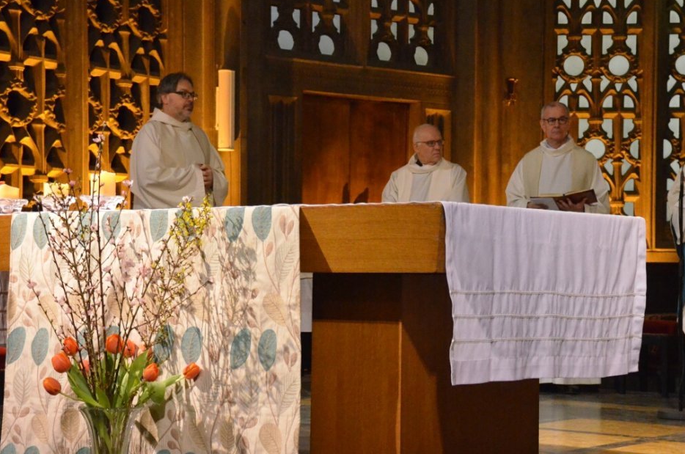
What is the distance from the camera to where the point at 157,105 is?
1094cm

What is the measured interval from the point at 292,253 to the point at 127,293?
96 centimetres

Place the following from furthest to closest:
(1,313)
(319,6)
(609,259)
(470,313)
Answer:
(319,6), (1,313), (609,259), (470,313)

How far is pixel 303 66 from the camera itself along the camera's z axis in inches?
660

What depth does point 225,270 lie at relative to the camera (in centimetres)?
732

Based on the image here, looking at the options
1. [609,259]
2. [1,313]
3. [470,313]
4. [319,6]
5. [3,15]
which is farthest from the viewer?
[319,6]

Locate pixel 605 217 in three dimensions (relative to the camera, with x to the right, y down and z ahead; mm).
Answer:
(903, -33, 8026)

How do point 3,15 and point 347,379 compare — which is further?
point 3,15

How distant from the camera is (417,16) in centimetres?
1793

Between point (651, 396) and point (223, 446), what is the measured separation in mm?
7365

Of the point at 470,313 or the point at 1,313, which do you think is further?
the point at 1,313

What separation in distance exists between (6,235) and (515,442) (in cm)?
195

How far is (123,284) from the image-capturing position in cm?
769

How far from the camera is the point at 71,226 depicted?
25.7 feet

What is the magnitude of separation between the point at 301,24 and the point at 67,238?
31.2ft

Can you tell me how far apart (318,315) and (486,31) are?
10.7 m

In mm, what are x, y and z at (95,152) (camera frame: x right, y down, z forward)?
(-1542, -463, 14658)

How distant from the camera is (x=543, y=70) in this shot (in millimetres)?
17766

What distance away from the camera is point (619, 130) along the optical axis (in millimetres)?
17551

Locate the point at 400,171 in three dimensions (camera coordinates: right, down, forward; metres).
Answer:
(0.35, -0.33, 14.17)

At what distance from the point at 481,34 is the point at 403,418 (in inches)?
437

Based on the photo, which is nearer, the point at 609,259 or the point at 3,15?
the point at 609,259

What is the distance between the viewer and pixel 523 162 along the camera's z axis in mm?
14212
